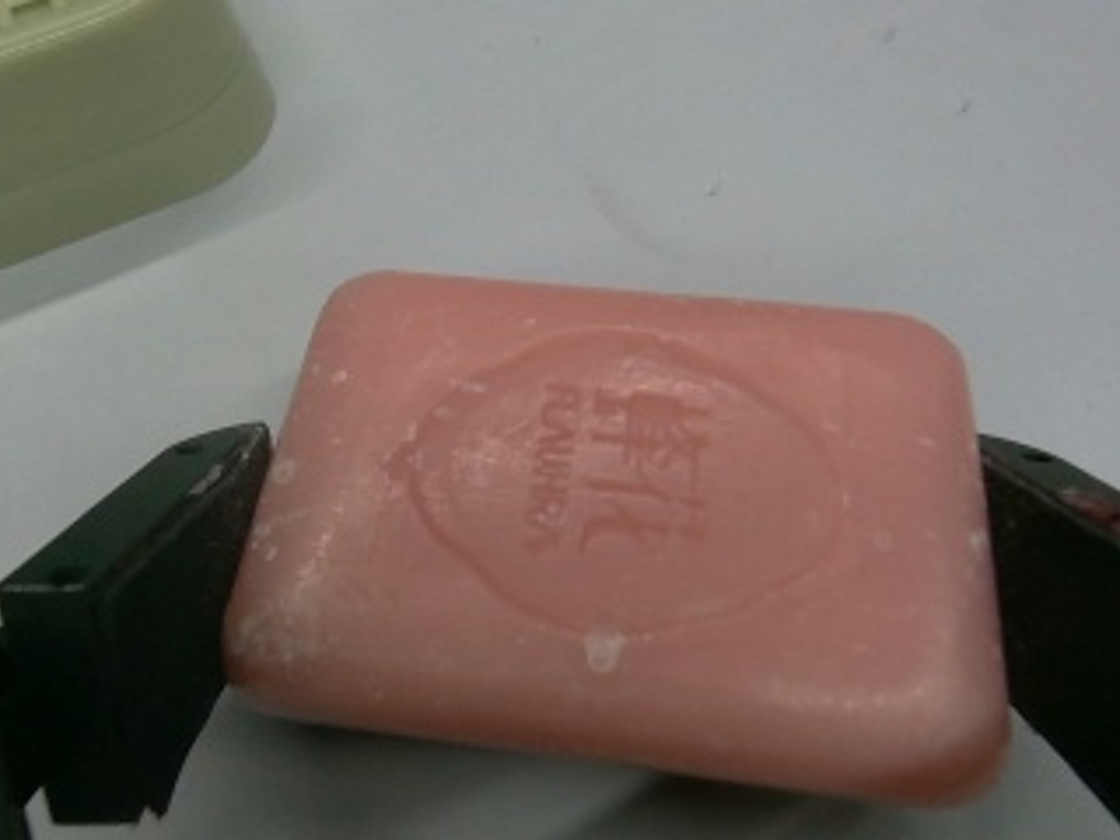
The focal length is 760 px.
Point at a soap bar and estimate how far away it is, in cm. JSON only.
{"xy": [617, 544], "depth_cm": 7.1}
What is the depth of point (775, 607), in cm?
6.8
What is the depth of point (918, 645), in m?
0.066
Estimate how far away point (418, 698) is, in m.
0.068
